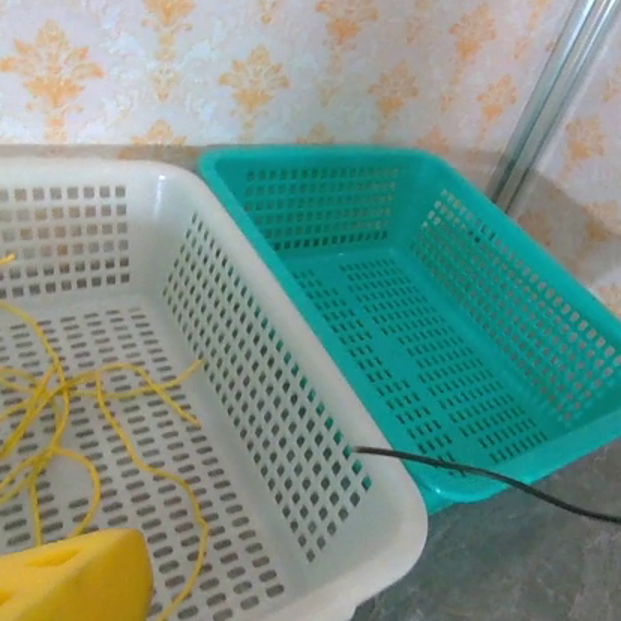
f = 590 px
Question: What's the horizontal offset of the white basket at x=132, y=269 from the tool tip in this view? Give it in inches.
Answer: 8.4 in left

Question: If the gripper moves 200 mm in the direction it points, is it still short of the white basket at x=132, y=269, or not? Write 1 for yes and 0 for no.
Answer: 1

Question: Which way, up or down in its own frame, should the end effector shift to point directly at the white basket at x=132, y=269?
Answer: down

